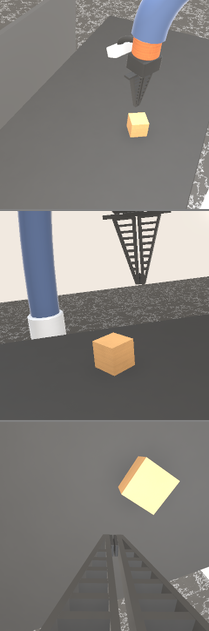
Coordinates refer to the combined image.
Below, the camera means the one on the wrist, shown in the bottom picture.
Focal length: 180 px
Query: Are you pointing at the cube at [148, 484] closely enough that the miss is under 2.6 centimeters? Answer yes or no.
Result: no
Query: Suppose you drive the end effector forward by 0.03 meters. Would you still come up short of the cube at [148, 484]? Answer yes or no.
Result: yes
